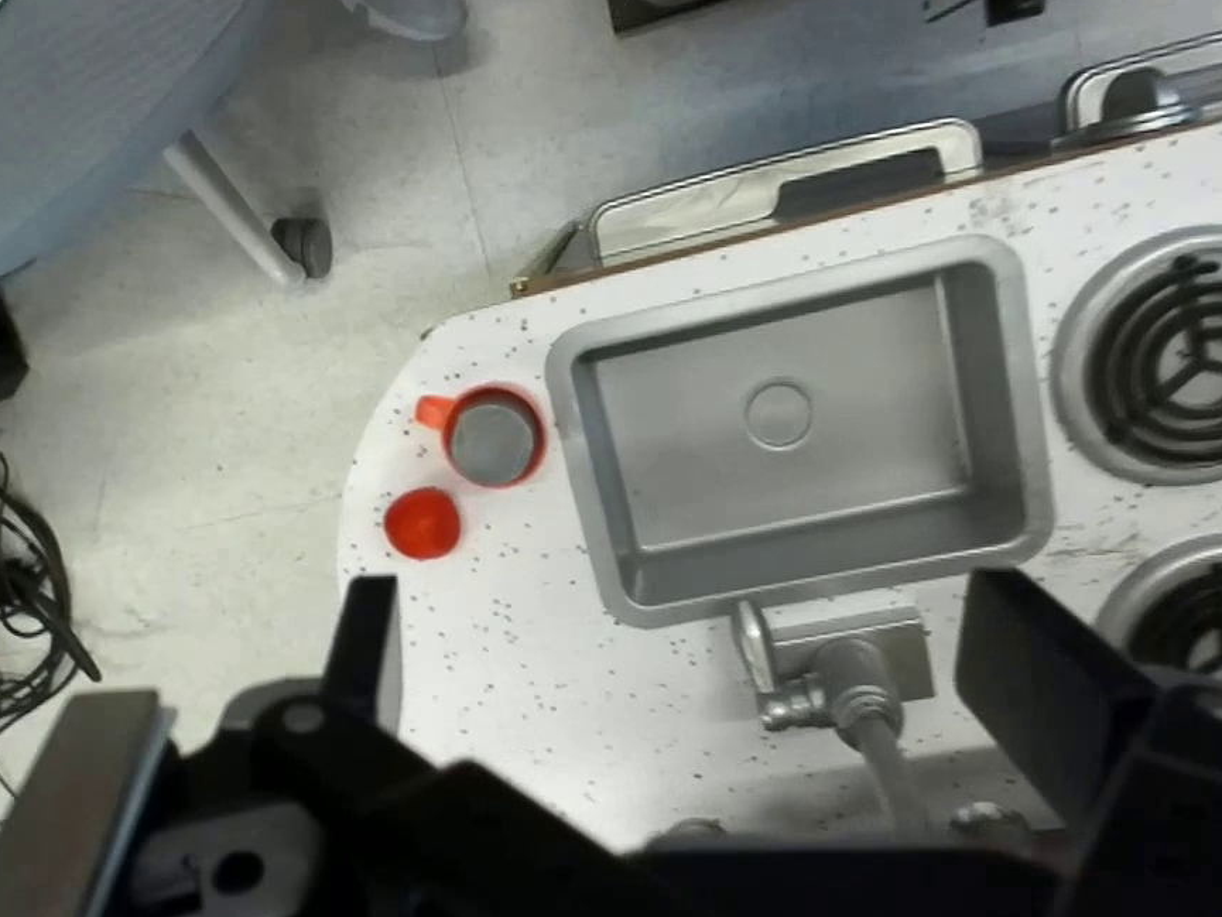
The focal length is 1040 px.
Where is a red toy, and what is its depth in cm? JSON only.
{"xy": [423, 524], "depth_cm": 59.3}
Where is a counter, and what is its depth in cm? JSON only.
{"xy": [513, 690], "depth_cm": 65.0}
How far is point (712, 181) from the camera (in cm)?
63.8
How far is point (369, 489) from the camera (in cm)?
62.4
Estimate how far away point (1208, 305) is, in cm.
48.9
